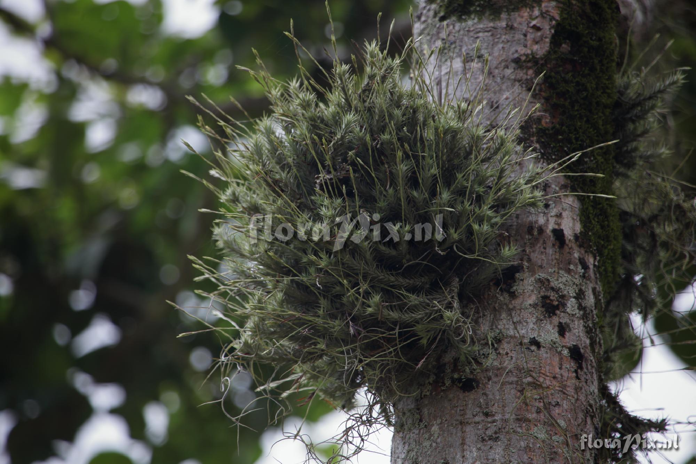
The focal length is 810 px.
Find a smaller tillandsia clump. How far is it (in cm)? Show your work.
Location: (391, 241)
Endpoints: (288, 408), (435, 57)
Span in the image = √((435 - 288)² + (408 - 57)²) = 381 px
True span ≈ 28.0 cm
Distance from the camera = focal length × true span / span in the image = 810 × 28.0 / 381 = 59.5 cm
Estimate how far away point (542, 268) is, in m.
0.597
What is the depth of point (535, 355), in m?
0.574
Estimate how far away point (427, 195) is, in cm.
57.1
